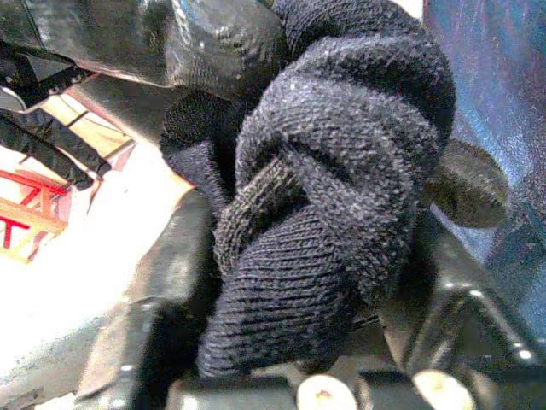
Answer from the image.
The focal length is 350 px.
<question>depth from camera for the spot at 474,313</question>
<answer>2.2 in</answer>
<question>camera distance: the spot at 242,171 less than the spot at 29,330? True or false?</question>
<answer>true</answer>
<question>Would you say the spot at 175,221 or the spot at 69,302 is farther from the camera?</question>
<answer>the spot at 69,302</answer>
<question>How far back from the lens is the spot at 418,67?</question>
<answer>2.3 in</answer>
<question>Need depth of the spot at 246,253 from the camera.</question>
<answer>2.3 in</answer>
